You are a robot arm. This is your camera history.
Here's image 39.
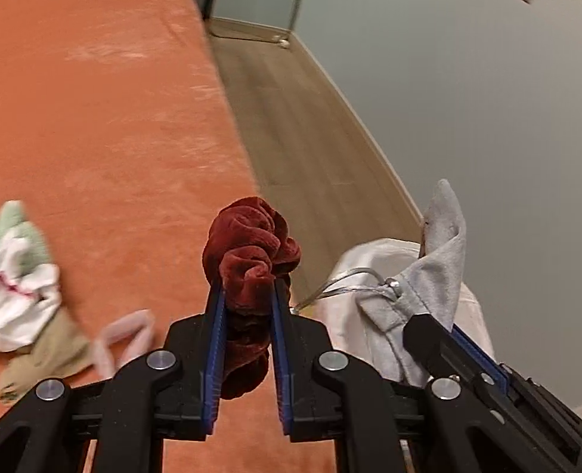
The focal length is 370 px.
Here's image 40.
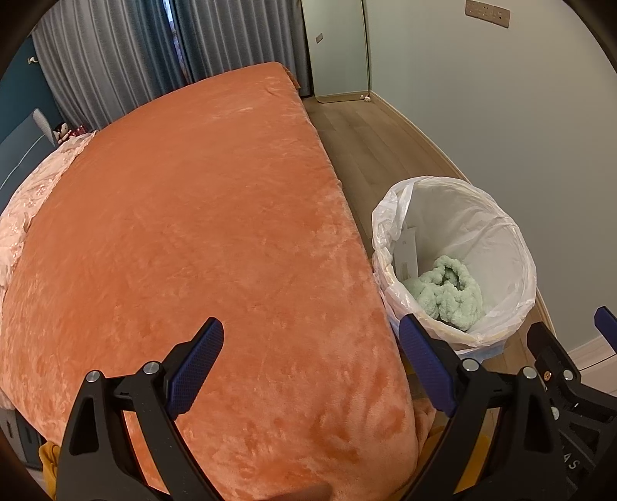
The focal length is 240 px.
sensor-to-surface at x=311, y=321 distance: 24.9 centimetres
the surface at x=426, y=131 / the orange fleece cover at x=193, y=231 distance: 139.8 centimetres
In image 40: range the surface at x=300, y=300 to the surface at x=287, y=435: 15.1 centimetres
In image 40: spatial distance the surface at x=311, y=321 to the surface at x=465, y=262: 32.3 centimetres
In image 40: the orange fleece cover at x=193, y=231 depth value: 34.5 centimetres
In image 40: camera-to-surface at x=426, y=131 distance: 117.7 centimetres
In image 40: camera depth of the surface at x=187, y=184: 41.9 centimetres
